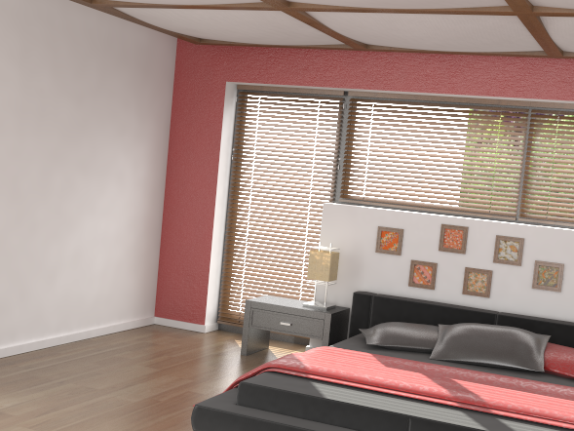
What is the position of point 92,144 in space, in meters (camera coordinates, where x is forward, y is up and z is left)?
(6.46, 0.52, 1.44)

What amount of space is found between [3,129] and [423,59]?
9.96 feet

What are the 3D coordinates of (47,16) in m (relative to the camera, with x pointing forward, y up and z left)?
(5.88, 1.33, 1.60)

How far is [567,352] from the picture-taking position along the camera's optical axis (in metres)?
5.41

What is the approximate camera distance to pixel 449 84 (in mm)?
6420

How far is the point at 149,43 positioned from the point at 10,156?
179cm

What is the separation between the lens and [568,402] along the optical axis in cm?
444

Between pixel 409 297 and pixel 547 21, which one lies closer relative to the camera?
pixel 547 21

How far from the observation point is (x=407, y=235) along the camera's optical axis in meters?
6.45

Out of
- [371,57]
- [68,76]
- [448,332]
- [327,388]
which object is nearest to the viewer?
[327,388]

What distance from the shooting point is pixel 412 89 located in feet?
21.5

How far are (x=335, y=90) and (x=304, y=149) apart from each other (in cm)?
54

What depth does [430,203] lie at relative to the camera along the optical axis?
6731mm

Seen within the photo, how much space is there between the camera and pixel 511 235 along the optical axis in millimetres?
6144

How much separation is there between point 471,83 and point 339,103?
112cm

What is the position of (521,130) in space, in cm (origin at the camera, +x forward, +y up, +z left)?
(638, 63, -174)

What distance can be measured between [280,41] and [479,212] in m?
1.96

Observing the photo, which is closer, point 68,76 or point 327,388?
point 327,388

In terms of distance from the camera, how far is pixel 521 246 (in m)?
6.10

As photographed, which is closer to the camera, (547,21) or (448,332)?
(547,21)

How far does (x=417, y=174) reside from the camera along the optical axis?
6.69 metres

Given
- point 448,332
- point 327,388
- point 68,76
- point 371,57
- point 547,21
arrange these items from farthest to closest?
point 371,57 → point 68,76 → point 448,332 → point 547,21 → point 327,388

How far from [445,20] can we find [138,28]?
2.82m
